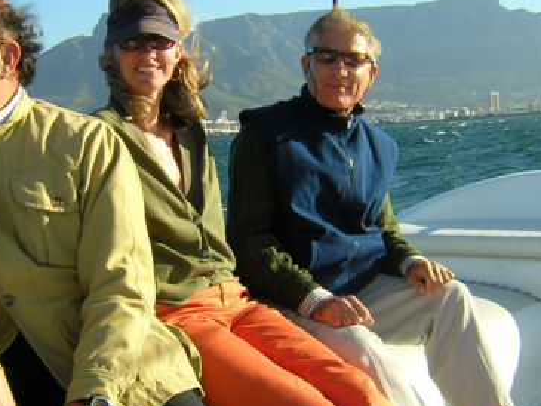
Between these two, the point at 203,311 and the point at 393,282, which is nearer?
the point at 203,311

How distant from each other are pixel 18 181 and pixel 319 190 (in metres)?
1.01

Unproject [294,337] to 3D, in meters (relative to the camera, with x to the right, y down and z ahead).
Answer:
(0.06, 0.32, 1.95)

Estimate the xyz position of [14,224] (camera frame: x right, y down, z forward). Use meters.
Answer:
(-0.52, 0.04, 1.62)

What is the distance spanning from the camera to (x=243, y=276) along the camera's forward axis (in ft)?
7.63

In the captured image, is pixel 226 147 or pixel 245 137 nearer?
pixel 245 137

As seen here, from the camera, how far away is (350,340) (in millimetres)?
2038

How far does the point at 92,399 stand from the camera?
144 cm

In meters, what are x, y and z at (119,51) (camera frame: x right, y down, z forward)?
(-0.40, -0.40, 2.11)

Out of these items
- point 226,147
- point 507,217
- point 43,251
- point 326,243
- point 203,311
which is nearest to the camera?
point 43,251

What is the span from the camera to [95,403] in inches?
56.4

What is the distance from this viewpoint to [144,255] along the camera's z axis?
170 cm

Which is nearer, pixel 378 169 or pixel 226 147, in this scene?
pixel 378 169

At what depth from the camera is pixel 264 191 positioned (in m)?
2.34

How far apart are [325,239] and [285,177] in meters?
0.22

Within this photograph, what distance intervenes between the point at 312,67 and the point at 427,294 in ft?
2.44

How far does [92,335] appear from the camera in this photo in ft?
4.96

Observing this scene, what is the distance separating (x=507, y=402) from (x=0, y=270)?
4.51 ft

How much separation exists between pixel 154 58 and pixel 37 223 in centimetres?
68

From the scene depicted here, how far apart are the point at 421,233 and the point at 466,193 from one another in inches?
18.6

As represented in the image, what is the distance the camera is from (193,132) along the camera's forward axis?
2.30 meters

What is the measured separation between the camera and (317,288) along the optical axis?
7.24 ft

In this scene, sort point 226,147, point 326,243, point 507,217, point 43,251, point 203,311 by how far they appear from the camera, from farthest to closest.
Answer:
point 226,147 → point 507,217 → point 326,243 → point 203,311 → point 43,251
